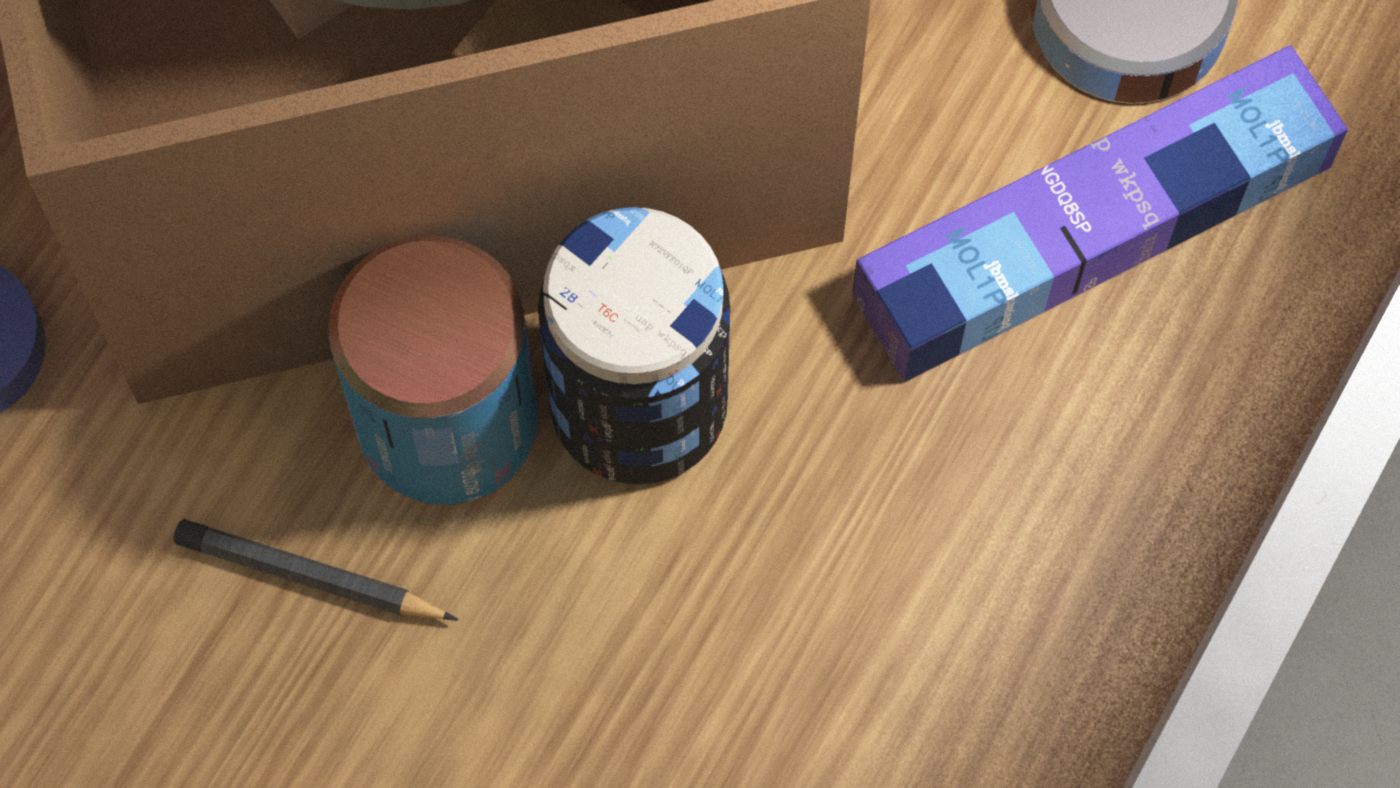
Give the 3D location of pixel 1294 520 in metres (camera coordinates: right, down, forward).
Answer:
(0.168, 0.036, 0.849)

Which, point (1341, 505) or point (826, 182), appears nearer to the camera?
point (1341, 505)

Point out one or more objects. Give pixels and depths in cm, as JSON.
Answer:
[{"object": "box", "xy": [1097, 212], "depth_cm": 122.6}, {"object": "jar", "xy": [635, 345], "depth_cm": 111.2}]

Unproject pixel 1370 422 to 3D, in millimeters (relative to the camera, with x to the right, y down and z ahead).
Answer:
(191, 8, 860)

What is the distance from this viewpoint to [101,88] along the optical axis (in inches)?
50.58

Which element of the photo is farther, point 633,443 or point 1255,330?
point 1255,330

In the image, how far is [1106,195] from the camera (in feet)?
4.032

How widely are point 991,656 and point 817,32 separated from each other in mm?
273

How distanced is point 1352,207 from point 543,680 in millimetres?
395

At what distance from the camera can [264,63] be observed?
128.9cm

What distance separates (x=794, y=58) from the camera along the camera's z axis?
1.093 m

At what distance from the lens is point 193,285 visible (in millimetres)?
1144

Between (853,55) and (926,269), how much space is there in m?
0.140

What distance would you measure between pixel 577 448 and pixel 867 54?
226mm

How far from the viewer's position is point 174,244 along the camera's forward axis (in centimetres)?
110.8

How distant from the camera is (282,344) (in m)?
1.217

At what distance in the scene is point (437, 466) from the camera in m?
1.173
